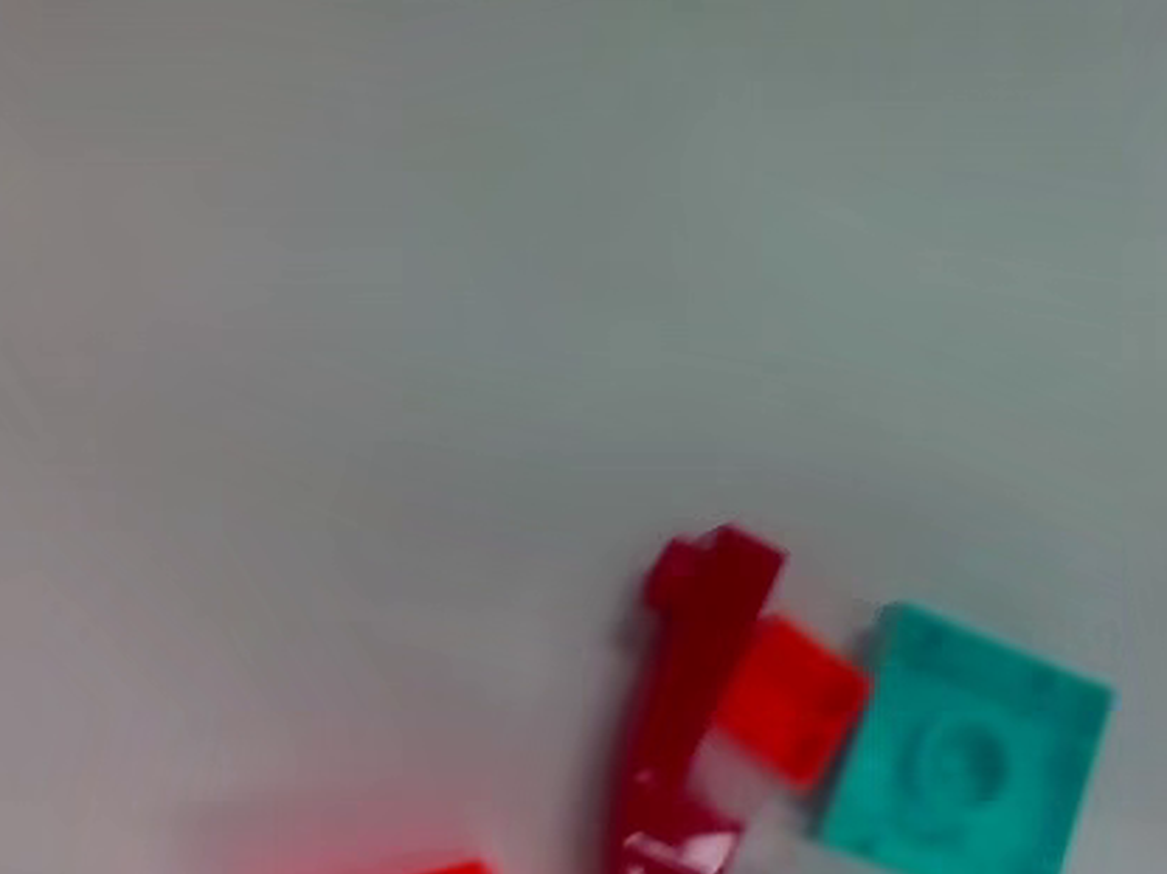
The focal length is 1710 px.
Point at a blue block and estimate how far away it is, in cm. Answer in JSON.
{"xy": [960, 785], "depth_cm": 22.2}
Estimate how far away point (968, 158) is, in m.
0.25
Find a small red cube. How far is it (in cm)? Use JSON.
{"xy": [791, 706], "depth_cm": 21.7}
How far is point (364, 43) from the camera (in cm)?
23.4
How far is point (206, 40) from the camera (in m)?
0.23
